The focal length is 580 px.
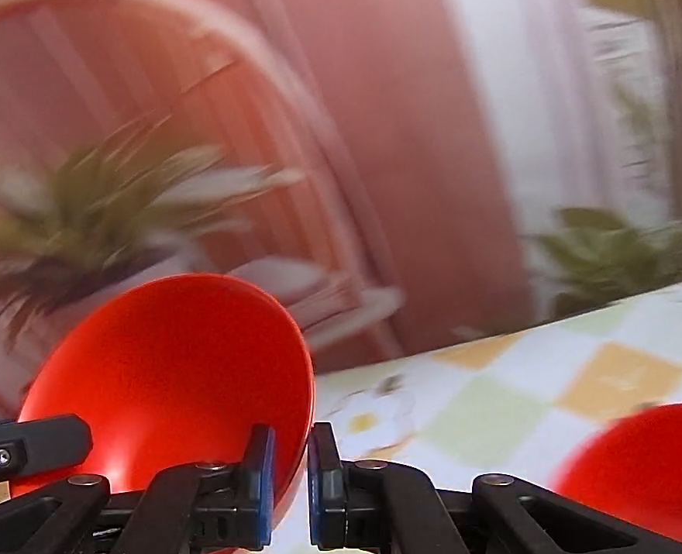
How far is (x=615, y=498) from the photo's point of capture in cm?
22.1

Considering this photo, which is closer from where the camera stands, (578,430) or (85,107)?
(578,430)

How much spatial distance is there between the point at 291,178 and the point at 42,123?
0.597ft

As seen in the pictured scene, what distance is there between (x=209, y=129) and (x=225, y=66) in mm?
48

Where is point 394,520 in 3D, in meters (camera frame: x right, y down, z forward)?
(0.008, 0.036, 0.082)

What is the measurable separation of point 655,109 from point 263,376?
376 mm

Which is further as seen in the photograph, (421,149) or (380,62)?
(421,149)

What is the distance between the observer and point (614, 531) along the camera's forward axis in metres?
0.071

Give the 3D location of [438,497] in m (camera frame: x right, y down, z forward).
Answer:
(0.017, 0.036, 0.090)

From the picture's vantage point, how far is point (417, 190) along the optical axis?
1.416 ft

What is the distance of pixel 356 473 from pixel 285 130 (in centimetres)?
31.5

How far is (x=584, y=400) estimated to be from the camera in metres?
0.295

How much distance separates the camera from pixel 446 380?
0.351 meters

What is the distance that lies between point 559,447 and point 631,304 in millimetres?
118

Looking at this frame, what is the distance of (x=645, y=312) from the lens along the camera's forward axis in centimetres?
32.6

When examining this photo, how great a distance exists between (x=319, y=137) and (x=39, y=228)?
0.226 m

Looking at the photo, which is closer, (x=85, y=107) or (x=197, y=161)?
(x=85, y=107)

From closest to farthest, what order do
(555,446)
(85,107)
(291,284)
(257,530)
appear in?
(257,530) < (555,446) < (85,107) < (291,284)

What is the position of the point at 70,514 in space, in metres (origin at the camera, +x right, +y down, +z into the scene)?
(-0.040, 0.035, 0.074)

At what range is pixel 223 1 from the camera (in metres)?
0.322

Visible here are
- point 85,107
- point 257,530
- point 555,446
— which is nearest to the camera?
point 257,530

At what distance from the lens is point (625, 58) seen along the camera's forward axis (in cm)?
36.8

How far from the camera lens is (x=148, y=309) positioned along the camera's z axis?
20.0cm
